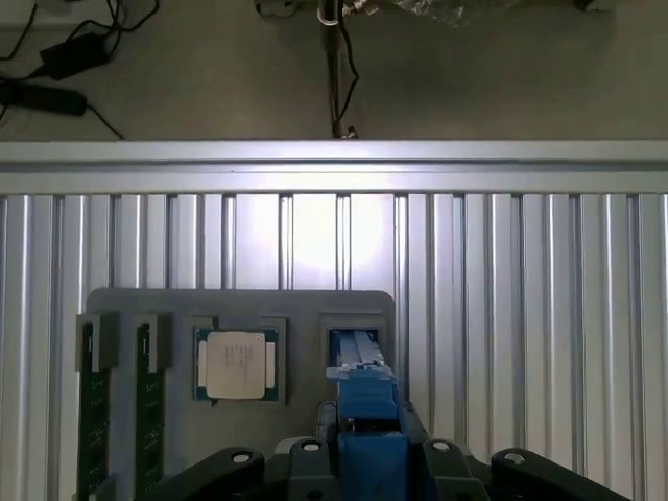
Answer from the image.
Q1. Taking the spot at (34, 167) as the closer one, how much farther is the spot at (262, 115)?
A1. 84.7 centimetres

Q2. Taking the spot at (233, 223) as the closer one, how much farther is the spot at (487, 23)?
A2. 84.4 centimetres

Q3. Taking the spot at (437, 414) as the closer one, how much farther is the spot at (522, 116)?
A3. 83.7 centimetres

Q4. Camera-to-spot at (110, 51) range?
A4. 113.1 centimetres

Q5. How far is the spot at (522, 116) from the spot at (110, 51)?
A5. 115.3 centimetres

